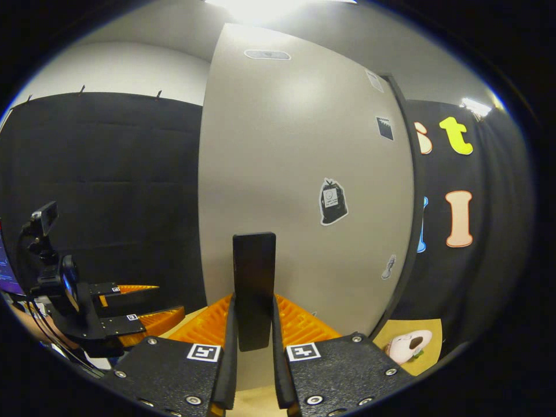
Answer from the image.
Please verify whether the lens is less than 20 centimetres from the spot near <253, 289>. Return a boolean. True
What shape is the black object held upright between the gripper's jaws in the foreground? It is a tall, narrow rectangle.
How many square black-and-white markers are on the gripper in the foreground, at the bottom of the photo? Two markers
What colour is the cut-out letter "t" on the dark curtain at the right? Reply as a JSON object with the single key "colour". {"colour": "yellow"}
